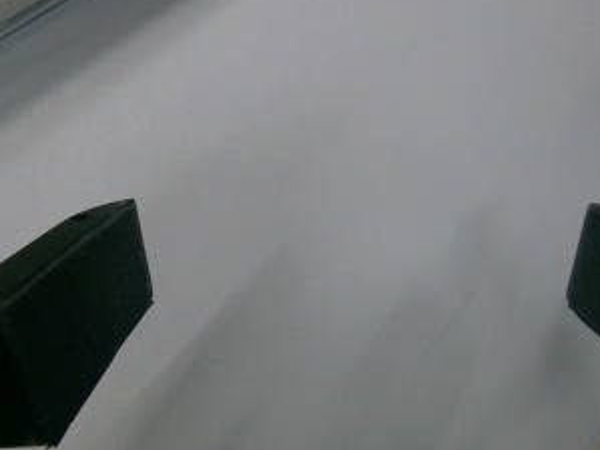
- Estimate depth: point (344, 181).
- Somewhere near 14.2 centimeters.
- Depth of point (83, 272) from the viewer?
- It's roughly 7.0 centimeters from the lens.
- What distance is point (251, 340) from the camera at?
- Point (251, 340) sits about 12.1 centimeters away.
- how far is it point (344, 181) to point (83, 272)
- Somewhere around 9.0 centimeters.
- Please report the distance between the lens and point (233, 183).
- 14.6 centimeters.
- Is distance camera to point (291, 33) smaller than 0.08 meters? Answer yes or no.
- No
